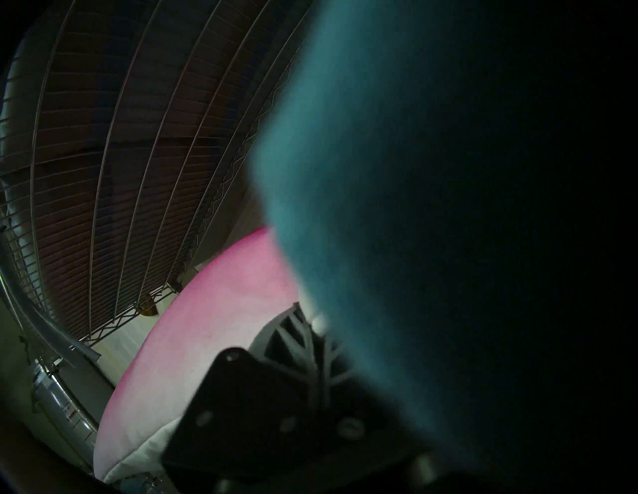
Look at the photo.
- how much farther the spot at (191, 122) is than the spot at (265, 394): 13.0 inches
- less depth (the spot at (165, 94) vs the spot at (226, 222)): the spot at (165, 94)
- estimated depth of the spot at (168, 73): 11.2 inches
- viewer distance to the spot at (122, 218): 15.9 inches
